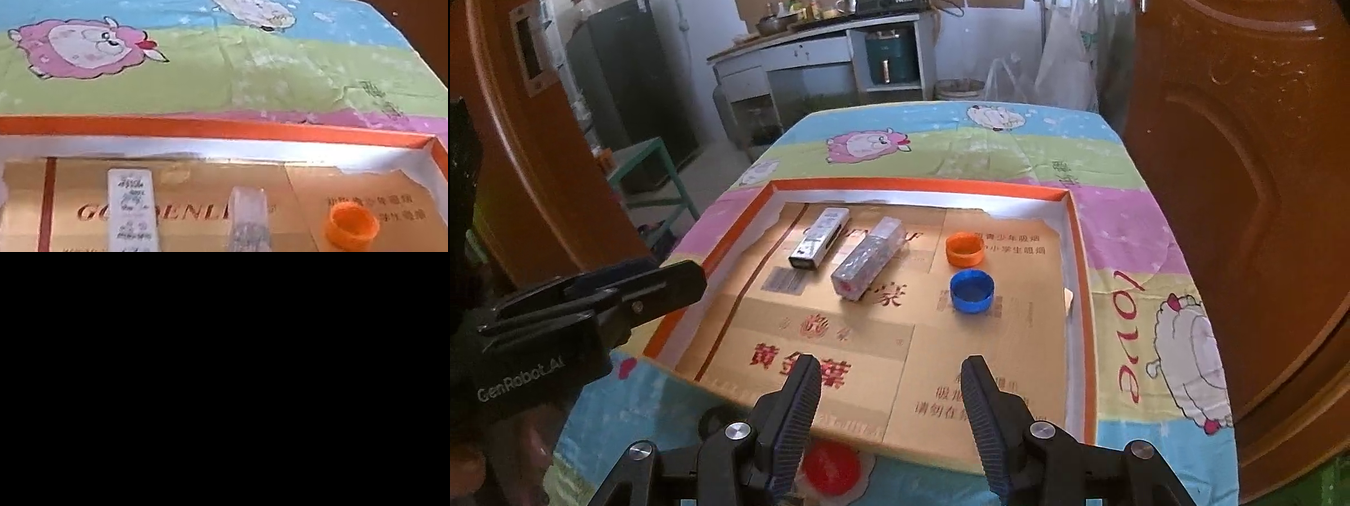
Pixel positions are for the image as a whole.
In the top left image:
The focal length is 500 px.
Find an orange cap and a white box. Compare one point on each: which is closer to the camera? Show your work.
Orange cap: at (351, 227), depth ≈ 28.6 cm
White box: at (136, 227), depth ≈ 25.0 cm
Comparison: 25.0 < 28.6
Closer to the camera: white box
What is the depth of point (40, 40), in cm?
39.6
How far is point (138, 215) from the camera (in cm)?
25.7
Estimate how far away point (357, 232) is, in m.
0.28
